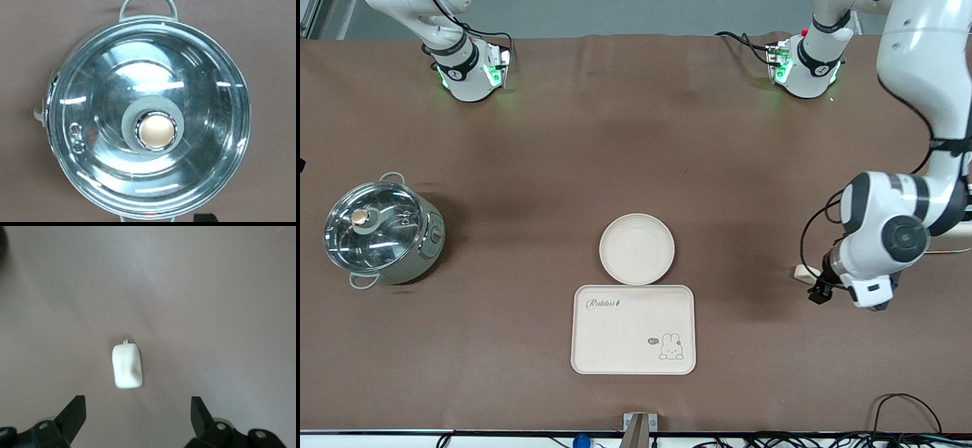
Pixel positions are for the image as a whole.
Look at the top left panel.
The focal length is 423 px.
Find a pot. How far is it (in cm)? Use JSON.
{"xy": [154, 122], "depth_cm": 45.2}
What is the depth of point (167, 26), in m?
0.50
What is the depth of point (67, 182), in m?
0.64
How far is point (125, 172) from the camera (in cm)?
57.7
